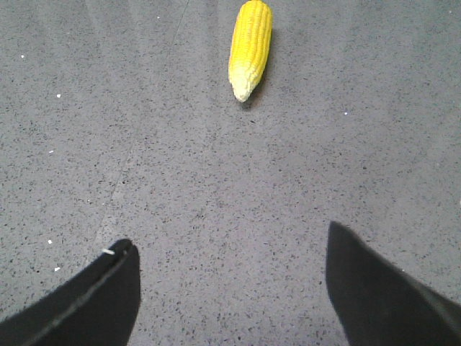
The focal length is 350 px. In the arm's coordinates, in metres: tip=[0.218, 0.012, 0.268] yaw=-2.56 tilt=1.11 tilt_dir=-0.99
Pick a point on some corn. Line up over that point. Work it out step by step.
Corn: pixel (250, 47)
Going straight down, the gripper lands: below the image
Gap right in the image ≈ 0.021 m
Gap up in the image ≈ 0.326 m
Image right, in the arm's axes = (cos(yaw), sin(yaw)) = (cos(-2.56), sin(-2.56)) = (-0.836, -0.549)
Image up, in the arm's axes = (-sin(yaw), cos(yaw)) = (0.549, -0.836)
Move = gap right * image right + gap up * image up = 0.021 * (-0.836, -0.549) + 0.326 * (0.549, -0.836) = (0.161, -0.284) m
Target = tip + move = (0.218, 0.012) + (0.161, -0.284) = (0.379, -0.272) m
Distance to move = sqrt(0.161^2 + (-0.284)^2) = 0.326 m
Lined up before moving (within 0.02 m)? 0.326 >= 0.02, so no
